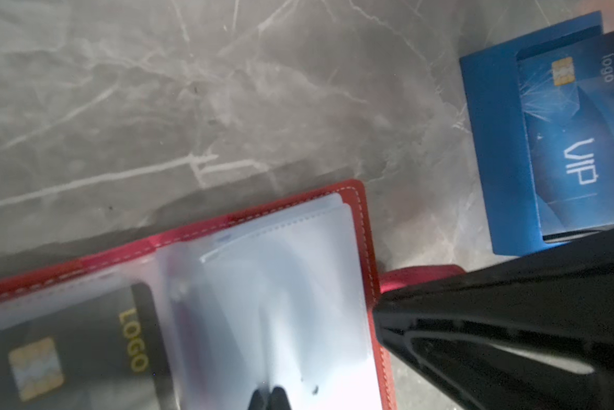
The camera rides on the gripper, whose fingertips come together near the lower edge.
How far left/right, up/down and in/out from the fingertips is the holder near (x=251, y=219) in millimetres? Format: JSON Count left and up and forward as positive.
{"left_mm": 9, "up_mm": 32, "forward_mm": 38}
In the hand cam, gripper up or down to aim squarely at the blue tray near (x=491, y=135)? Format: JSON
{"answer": "up"}
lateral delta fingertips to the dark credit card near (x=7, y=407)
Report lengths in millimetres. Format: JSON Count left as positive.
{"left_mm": 59}
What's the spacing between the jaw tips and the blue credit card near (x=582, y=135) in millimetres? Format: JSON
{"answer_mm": 183}
